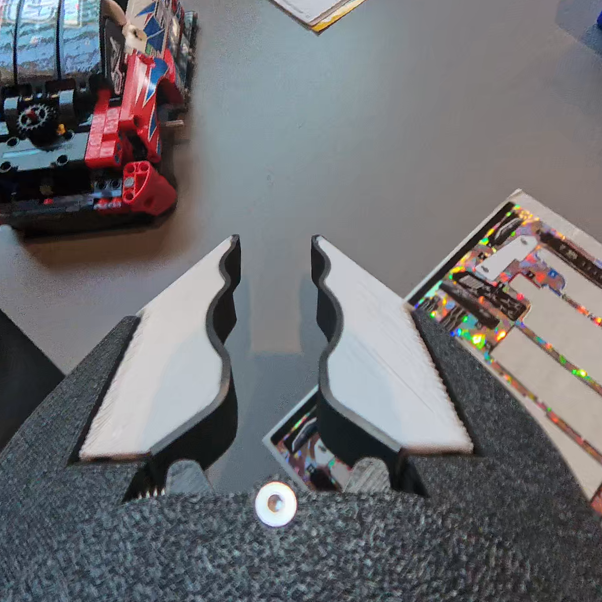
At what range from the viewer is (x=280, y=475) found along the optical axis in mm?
180

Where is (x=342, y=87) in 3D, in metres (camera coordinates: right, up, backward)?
(0.029, 0.153, -0.243)

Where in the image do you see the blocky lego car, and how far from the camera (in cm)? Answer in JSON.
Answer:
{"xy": [71, 91], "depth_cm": 18.1}

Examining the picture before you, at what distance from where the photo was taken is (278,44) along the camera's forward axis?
0.846 ft

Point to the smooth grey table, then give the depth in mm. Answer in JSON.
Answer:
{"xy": [383, 110], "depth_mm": 236}

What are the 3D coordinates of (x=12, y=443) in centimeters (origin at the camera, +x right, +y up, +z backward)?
(-5.1, -2.5, -6.2)

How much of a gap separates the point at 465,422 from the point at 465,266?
0.15m

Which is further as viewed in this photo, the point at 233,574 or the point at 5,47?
the point at 5,47

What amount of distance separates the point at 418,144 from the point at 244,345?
0.550 feet

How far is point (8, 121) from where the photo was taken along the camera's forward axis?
0.18m

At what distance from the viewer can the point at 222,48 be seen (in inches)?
10.23

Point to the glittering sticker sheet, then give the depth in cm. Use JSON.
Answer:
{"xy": [570, 357], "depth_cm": 18.8}

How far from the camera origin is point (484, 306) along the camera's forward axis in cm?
19.7

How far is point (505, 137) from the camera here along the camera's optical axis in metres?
0.23

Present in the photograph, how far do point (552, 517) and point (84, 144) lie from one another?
0.749 feet

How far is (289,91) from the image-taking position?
24.5 centimetres

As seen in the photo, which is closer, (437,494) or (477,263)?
(437,494)

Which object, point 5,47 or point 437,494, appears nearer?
point 437,494

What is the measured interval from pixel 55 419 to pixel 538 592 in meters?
0.08

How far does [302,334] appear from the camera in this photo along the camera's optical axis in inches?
7.81
